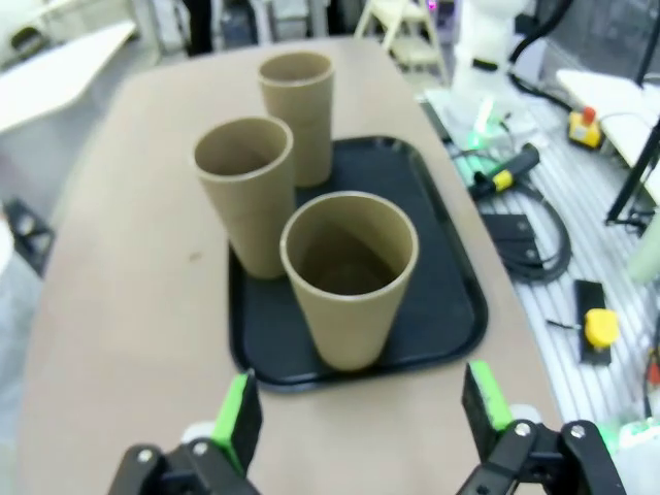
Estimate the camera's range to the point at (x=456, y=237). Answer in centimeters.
41.6
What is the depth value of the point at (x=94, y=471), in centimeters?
28.3
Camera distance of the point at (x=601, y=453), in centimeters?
6.9
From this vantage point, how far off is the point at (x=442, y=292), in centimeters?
39.1
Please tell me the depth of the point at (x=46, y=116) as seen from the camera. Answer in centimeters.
75.9
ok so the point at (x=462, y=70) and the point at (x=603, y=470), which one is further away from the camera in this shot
point at (x=462, y=70)
